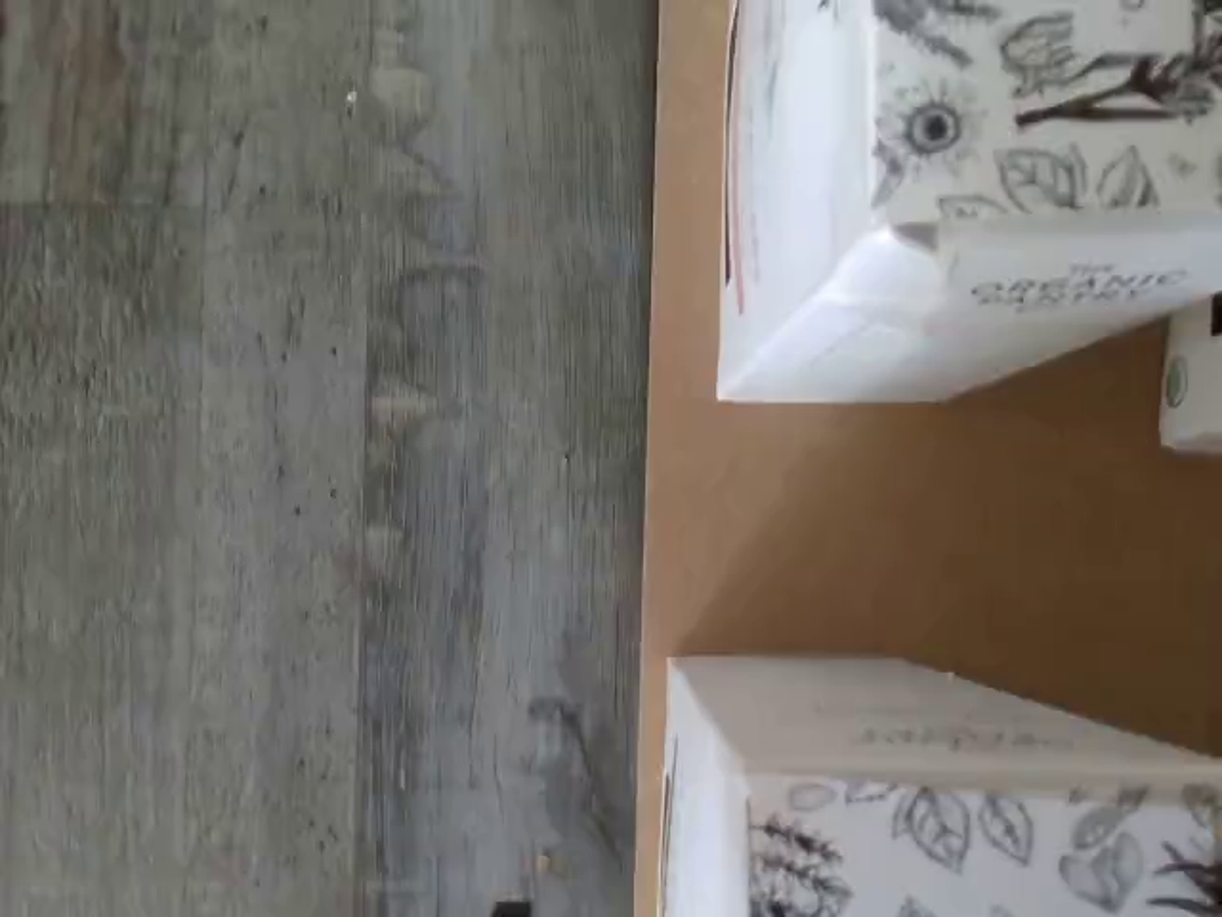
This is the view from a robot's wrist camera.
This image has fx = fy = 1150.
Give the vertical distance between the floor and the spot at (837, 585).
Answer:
Roughly 7.3 centimetres
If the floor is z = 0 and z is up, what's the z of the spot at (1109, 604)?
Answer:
Roughly 7.7 centimetres
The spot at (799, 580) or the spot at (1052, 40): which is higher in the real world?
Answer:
The spot at (1052, 40)
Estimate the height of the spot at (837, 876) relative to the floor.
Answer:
Roughly 25.8 centimetres
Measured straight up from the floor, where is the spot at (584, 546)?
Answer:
Roughly 0.0 centimetres
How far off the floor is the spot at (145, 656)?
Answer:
Roughly 0.0 centimetres
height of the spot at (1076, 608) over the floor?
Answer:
Roughly 7.6 centimetres
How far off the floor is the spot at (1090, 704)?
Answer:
Roughly 7.6 centimetres
